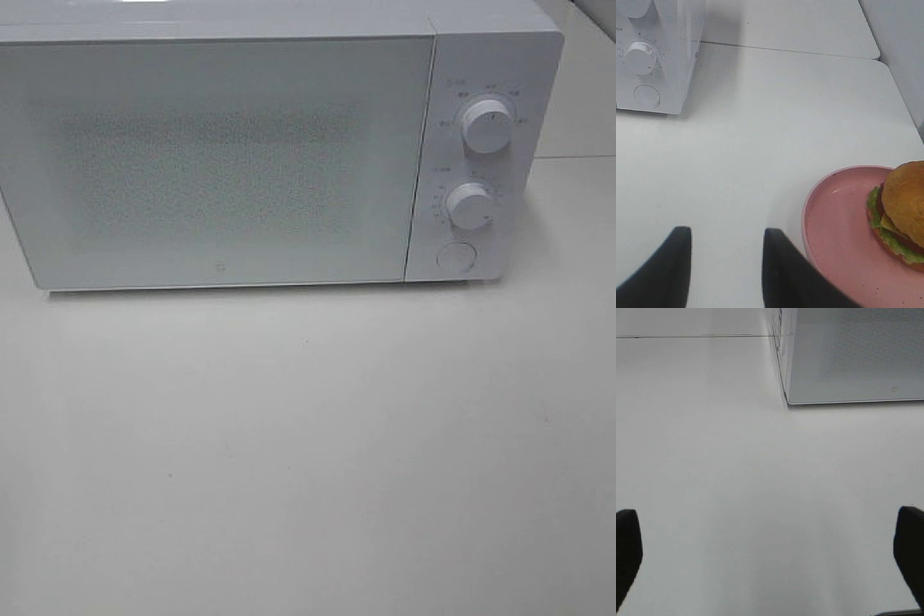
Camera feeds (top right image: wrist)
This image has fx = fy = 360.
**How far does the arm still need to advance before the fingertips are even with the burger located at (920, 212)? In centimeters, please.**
16.3

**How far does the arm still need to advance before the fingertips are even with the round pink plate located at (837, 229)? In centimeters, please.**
22.4

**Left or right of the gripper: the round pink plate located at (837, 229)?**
right

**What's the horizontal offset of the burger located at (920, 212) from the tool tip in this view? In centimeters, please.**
right: 16.2

